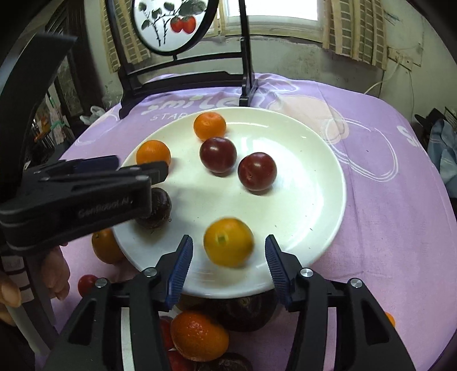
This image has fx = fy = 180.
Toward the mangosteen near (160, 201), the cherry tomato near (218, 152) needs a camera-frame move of 5 cm to the left, 5 cm down and 2 cm back.
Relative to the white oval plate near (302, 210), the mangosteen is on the left in the image.
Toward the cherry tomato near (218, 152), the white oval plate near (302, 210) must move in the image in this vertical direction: up.
